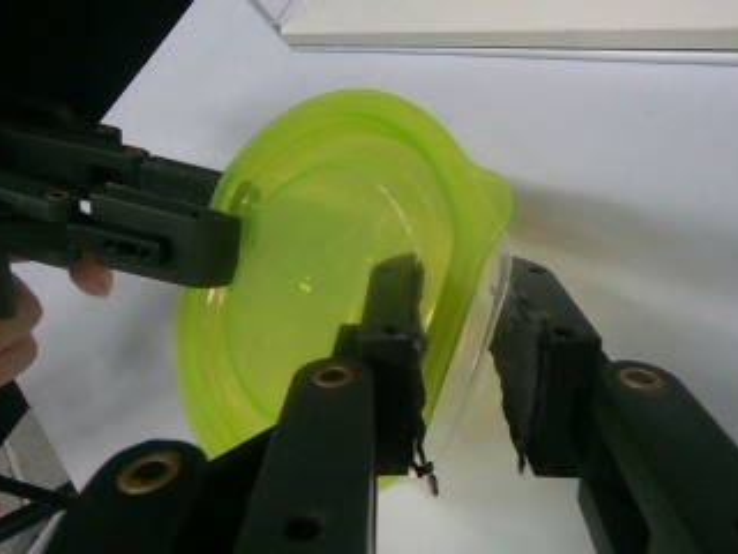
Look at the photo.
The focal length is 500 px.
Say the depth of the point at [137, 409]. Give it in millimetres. It's about 255 millimetres away.
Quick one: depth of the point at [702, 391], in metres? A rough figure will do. Close to 0.13 metres.
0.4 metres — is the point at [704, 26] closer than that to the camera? Yes
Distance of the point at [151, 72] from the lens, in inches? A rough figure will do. Close to 18 inches.
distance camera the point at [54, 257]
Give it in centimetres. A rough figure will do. 15 centimetres or so.
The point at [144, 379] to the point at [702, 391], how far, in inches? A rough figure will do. Roughly 10 inches in a straight line.
